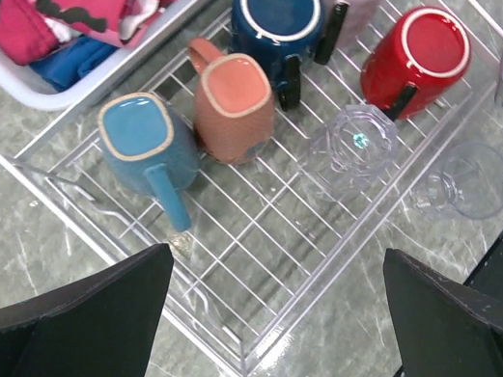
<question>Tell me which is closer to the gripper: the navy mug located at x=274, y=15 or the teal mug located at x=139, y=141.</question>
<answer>The teal mug.</answer>
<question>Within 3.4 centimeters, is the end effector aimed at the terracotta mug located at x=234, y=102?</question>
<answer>No.</answer>
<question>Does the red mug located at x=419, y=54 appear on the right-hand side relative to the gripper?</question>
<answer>Yes.</answer>
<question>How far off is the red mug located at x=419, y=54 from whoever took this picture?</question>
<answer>34.9 centimeters.</answer>
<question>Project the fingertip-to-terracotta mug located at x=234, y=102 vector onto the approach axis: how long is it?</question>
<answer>17.1 centimeters.</answer>
